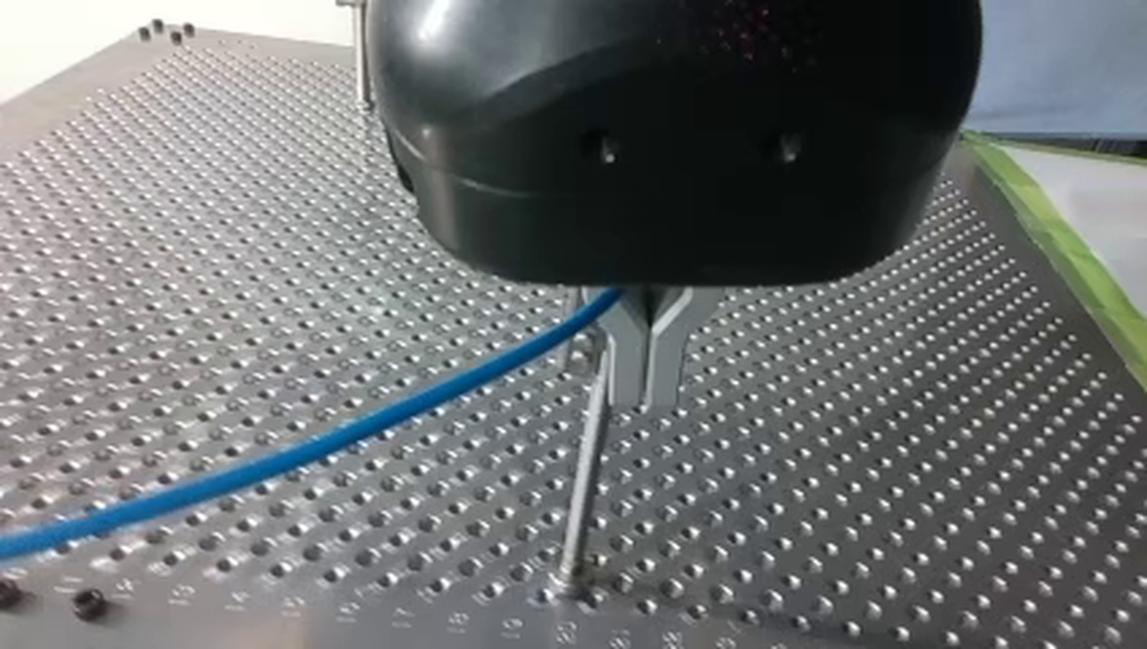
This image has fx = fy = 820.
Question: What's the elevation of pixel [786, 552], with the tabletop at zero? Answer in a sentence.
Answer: Its height is 0.0 cm.

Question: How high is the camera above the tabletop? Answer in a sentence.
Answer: The camera is at 26.0 cm.

